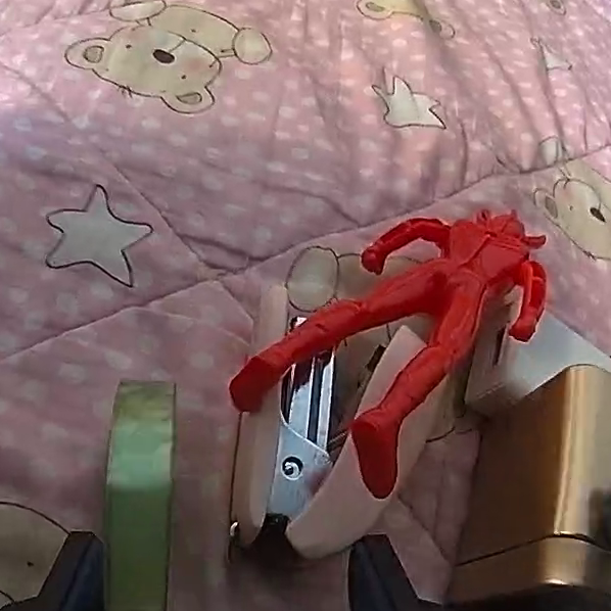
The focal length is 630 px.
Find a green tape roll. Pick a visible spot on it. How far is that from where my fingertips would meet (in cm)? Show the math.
Where the fingertips would meet: at (226, 548), depth ≈ 13.1 cm
Green tape roll: at (144, 406), depth ≈ 12.5 cm
Ahead = object depth - fingertip depth = 12.5 - 13.1 = -0.6 cm
Right of the fingertips ≈ -1.6 cm
Down from the fingertips ≈ -3.1 cm
Total distance = √(ahead² + right² + down²) = √((-0.6)² + (-1.6)² + (-3.1)²) = 3.5 cm
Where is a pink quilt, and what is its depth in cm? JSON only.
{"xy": [252, 9], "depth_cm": 21.0}
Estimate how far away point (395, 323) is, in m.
0.142
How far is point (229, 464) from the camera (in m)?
0.141
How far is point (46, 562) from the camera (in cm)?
12.5
